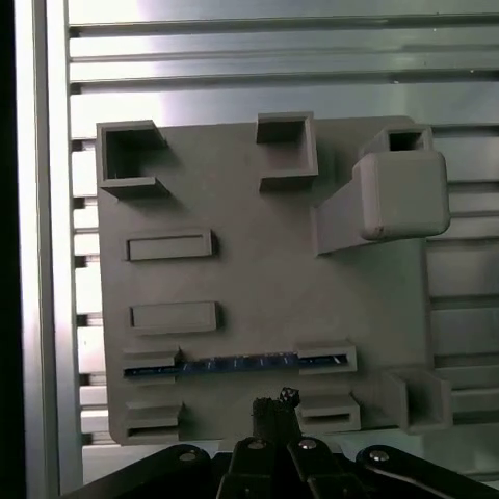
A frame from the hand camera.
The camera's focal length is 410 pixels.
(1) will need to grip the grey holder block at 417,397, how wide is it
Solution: 41 mm or so.
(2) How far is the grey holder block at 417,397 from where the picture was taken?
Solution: It's 256 mm away.
